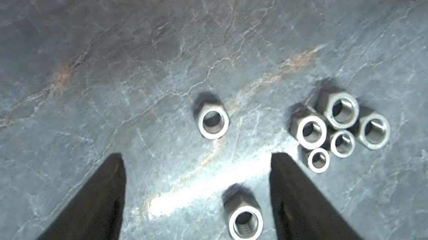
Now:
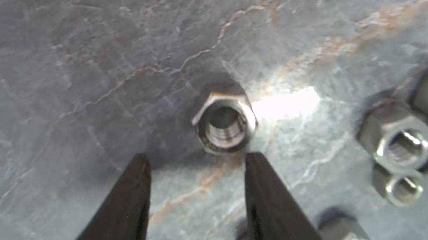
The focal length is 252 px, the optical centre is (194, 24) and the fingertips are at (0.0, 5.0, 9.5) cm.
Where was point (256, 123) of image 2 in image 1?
[229, 124]
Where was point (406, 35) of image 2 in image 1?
[306, 70]
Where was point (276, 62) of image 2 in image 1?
[239, 88]
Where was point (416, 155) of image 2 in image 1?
[320, 138]
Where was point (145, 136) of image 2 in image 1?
[168, 133]
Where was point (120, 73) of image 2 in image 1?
[156, 96]
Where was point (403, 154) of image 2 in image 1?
[314, 138]
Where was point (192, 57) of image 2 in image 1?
[193, 86]
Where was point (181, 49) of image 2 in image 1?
[188, 82]
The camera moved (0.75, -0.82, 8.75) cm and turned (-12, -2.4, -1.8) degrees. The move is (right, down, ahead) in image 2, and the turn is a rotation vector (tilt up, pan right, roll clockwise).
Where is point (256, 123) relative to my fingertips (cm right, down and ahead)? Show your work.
Same point in image 1: (229, 124)
Lens distortion: small, but non-square pixels can throw off triangulation
Estimated depth ≈ 9.7 cm
Right of the camera ≈ 2.4 cm
Down from the camera ≈ 3.6 cm
Offset = (right, down, depth) − fingertips = (2.4, 3.6, 9.7) − (0.0, 5.0, 9.5) = (2.4, -1.4, 0.2) cm
Is that point where the fingertips would close? maybe
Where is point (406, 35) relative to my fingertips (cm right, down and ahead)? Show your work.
Same point in image 1: (306, 70)
Lens distortion: small
Without the rotation = (306, 70) rotated by (12, 2.4, 1.8) degrees = (316, 21)
Parallax in x = 316 − 406 = -90 px
Pixels from centre = 316 − 194 = 122 px
Depth = (focal length × move right − pixels from centre × move ahead) ÷ parallax = (252 × 0.75 − 122 × 8.75) ÷ (-90) = (189 − 1067.5) ÷ (-90) = -878.5 ÷ (-90) = 9.8 cm
Right of the camera = (x − centre x) × depth ÷ focal length = (406 − 194) × 9.8 ÷ 252 = 8.2 cm
Down from the camera = (y − centre y) × depth ÷ focal length = (35 − 24) × 9.8 ÷ 252 = 0.4 cm
Offset = (right, down, depth) − fingertips = (8.2, 0.4, 9.8) − (0.0, 5.0, 9.5) = (8.2, -4.6, 0.3) cm
Is that point where the fingertips would close? no
